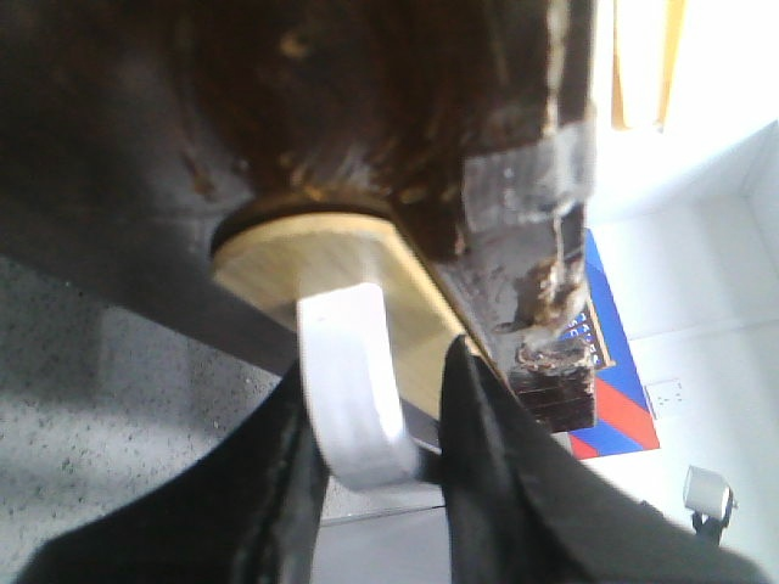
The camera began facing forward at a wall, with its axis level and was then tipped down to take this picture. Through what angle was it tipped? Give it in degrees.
16°

